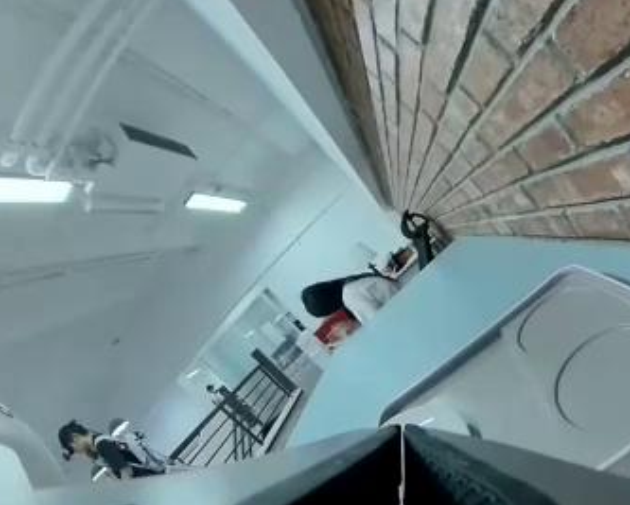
Can the camera see the tray right now? Reply YES or NO. YES
